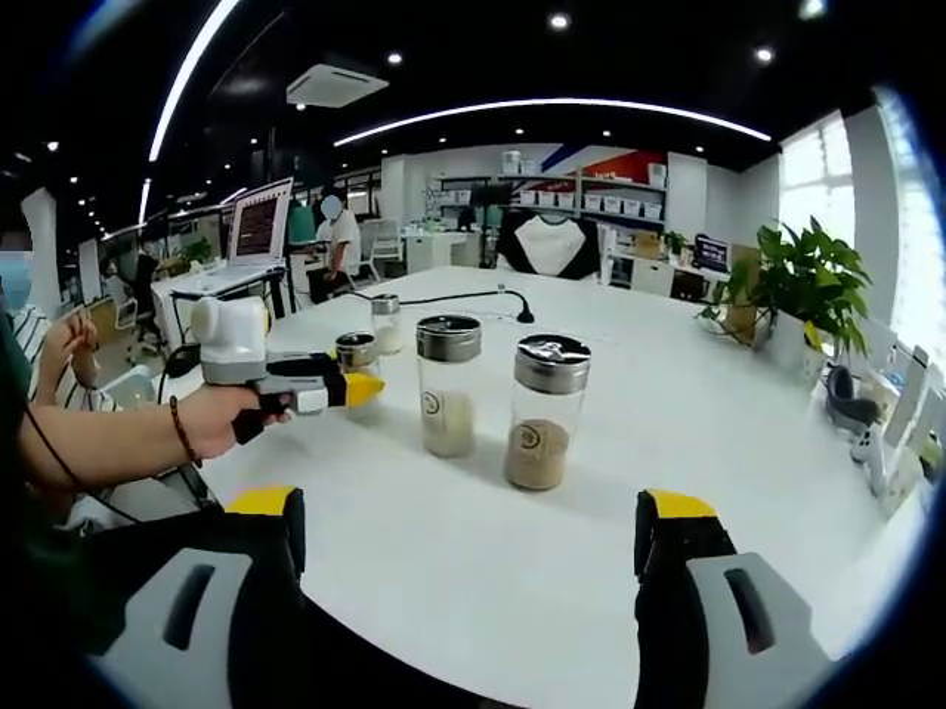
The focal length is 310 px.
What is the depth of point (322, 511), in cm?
20.9
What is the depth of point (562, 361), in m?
0.195
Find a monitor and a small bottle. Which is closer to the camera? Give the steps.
Monitor: at (260, 210), depth ≈ 68.7 cm
Small bottle: at (553, 362), depth ≈ 19.4 cm
Compare the depths: 19.4 < 68.7
Answer: small bottle
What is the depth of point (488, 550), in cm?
18.9
